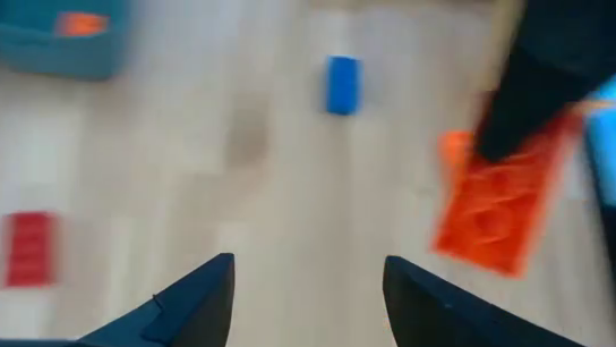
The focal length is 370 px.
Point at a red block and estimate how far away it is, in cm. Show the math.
Pixel: (31, 226)
Opposite edges: (30, 212), (30, 286)
Apparent size = 286 - 212 = 74 px
Real size ≈ 6.3 cm
Depth = focal length × real size / apparent size = 370 × 6.3 / 74 = 31.5 cm
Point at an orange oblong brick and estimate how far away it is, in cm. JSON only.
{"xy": [502, 192], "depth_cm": 13.4}
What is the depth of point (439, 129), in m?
0.448
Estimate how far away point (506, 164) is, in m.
0.133
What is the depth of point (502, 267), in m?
0.136
